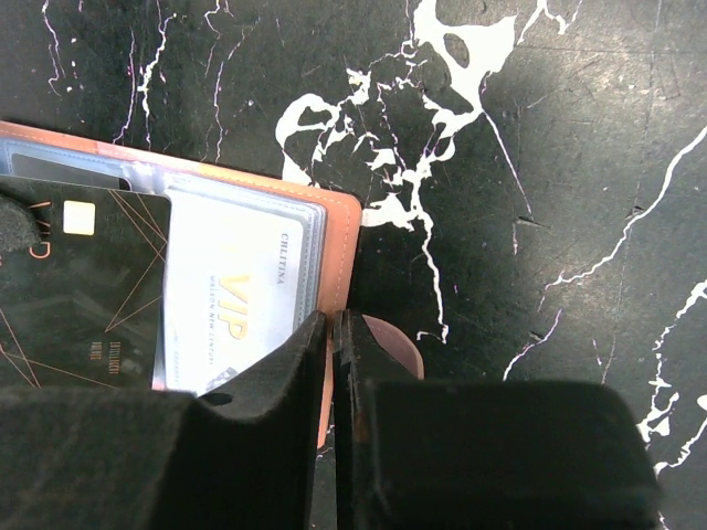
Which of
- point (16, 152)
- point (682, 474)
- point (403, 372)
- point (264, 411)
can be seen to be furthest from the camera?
point (16, 152)

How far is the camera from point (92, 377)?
6.40 inches

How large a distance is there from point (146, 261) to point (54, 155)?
0.052 meters

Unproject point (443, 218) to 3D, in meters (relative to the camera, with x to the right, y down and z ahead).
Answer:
(0.027, -0.015, 0.132)

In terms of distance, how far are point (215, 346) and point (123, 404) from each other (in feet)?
0.444

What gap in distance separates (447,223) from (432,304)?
0.090ft

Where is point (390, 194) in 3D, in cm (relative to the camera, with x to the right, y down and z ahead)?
(1.1, -2.3, 13.4)

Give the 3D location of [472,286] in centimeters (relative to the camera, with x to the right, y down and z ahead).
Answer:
(3.7, 0.5, 13.6)

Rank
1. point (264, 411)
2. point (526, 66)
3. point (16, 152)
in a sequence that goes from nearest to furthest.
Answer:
point (264, 411), point (526, 66), point (16, 152)

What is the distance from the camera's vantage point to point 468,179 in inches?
4.95

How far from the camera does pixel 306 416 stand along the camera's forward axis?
106 millimetres

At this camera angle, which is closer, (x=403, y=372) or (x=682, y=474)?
(x=403, y=372)

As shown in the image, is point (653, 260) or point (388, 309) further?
point (388, 309)

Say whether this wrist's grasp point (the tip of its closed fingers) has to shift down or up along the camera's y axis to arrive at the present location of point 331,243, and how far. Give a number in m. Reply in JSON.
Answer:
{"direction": "up", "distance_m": 0.025}

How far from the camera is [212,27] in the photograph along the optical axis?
0.132m

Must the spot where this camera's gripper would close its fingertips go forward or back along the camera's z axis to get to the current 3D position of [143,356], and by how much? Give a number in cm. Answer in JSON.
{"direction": "forward", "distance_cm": 1.9}

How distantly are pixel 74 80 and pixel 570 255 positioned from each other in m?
0.176

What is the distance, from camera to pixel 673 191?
0.112m

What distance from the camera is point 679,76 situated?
104 mm

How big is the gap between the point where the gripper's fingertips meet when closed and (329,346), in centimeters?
1.1

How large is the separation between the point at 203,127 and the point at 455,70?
0.083 m

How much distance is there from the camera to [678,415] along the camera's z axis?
131 millimetres

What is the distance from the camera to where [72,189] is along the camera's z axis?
0.137 m

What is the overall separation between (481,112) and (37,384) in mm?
175

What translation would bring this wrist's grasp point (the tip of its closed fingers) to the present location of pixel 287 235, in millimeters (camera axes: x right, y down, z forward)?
(-13, -28, -8)

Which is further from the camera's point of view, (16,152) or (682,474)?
(16,152)

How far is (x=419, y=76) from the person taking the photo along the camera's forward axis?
120 millimetres
